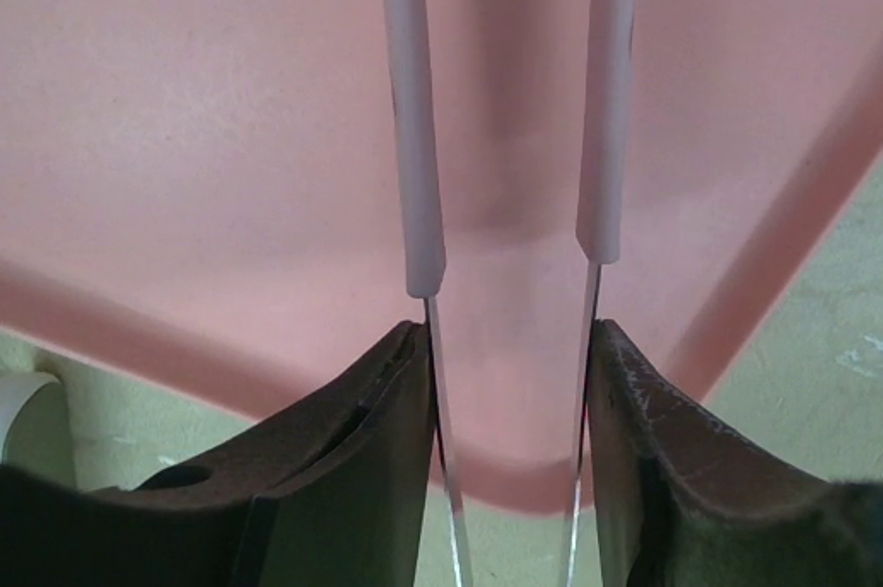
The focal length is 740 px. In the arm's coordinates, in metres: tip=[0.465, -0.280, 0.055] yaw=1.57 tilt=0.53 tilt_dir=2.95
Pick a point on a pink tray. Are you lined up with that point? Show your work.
Pink tray: at (105, 128)
Going straight down, the gripper lands at: (504, 276)
Offset right in the image ≈ -0.084 m
Offset up in the image ≈ 0.038 m
Image right, in the arm's axes = (cos(yaw), sin(yaw)) = (cos(1.57), sin(1.57)) = (0.001, 1.000)
Image up, in the arm's axes = (-sin(yaw), cos(yaw)) = (-1.000, 0.001)
Move = offset right × image right + offset up × image up = -0.084 × (0.001, 1.000) + 0.038 × (-1.000, 0.001) = (-0.038, -0.084) m
Target = tip + move = (0.465, -0.280) + (-0.038, -0.084) = (0.427, -0.364) m
Distance to move = √((-0.038)² + (-0.084)²) = 0.092 m
Lined up (within 0.02 m)? 0.092 ≥ 0.02, so no
